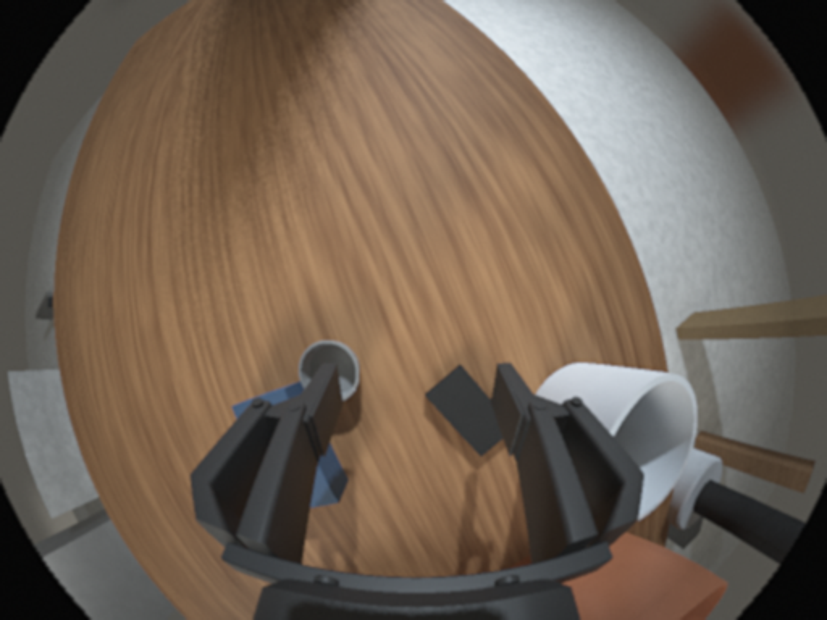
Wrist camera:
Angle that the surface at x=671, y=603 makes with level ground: 89 degrees
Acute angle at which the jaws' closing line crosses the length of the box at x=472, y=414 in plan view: 50 degrees
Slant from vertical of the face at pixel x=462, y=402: 90 degrees
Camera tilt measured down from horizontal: 85 degrees
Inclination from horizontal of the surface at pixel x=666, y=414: 90 degrees
